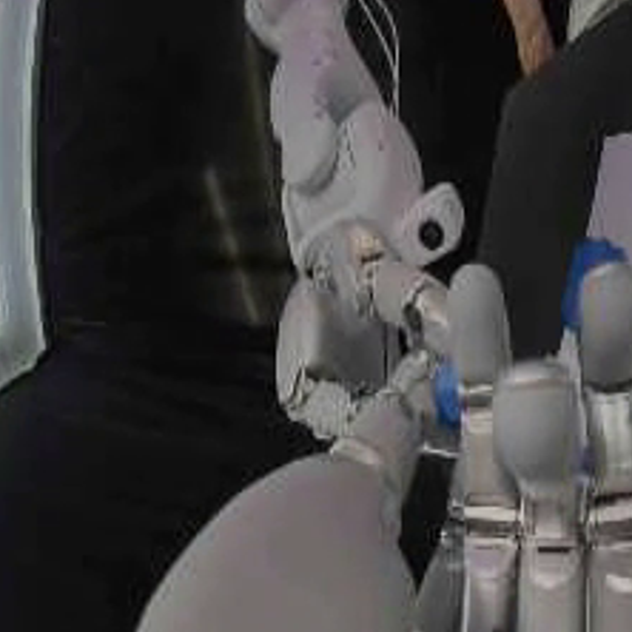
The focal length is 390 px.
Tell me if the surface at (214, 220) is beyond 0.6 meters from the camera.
Yes.

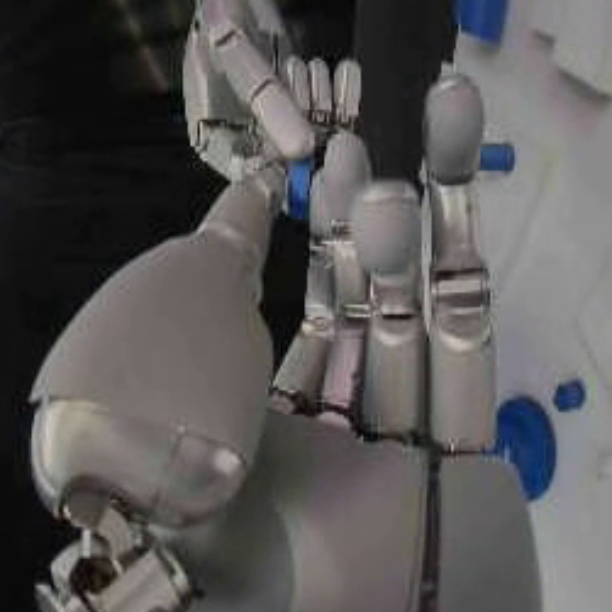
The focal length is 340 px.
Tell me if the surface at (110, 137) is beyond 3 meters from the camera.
No.

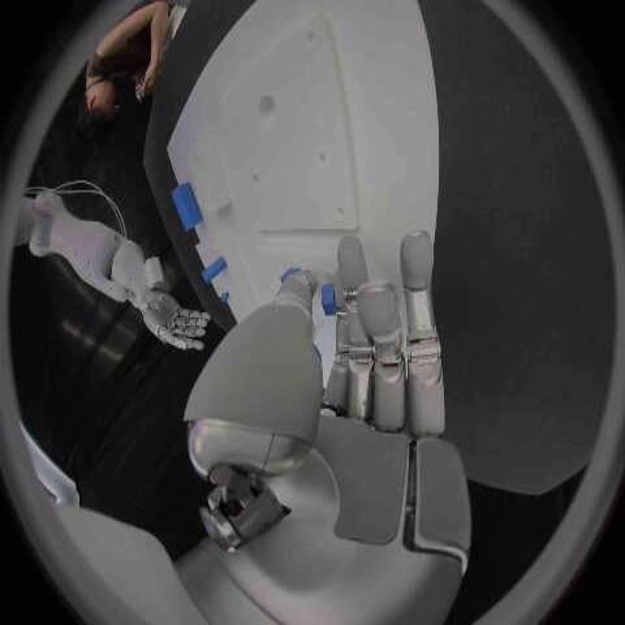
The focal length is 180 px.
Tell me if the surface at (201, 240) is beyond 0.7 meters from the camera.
No.

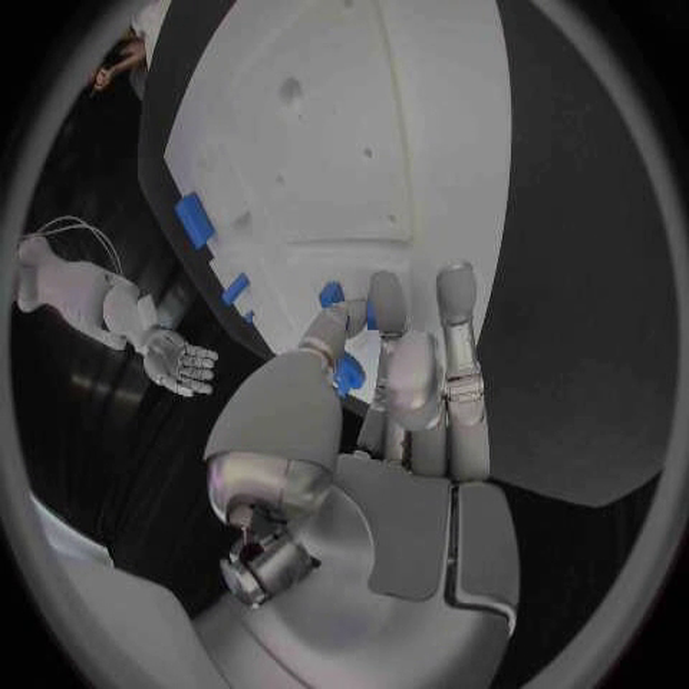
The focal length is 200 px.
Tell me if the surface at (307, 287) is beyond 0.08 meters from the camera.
Yes.

